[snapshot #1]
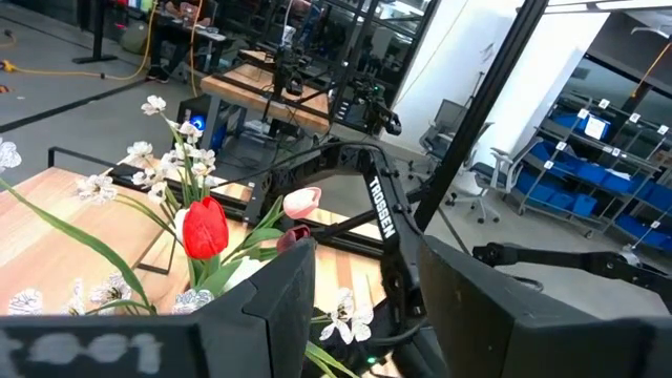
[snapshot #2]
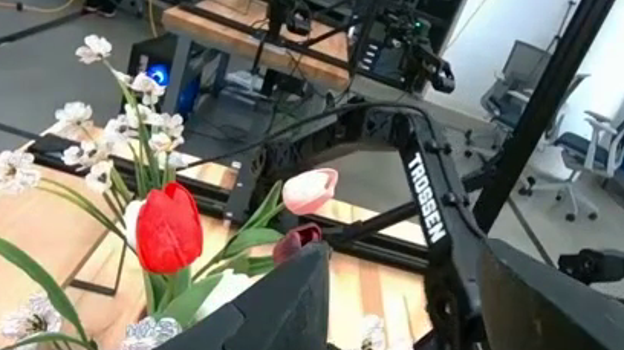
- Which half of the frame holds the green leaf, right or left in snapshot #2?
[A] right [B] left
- B
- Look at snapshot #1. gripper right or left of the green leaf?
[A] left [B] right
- B
